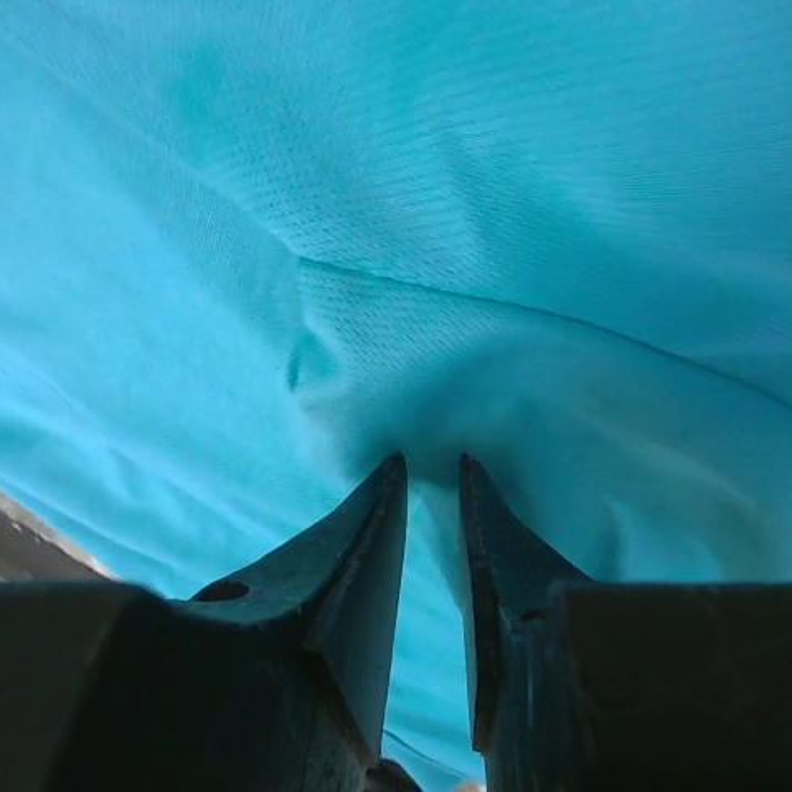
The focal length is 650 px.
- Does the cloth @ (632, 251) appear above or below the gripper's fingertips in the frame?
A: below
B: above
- B: above
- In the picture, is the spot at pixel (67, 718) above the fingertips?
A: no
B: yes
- A: no
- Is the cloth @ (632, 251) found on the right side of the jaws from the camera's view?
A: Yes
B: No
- A: Yes
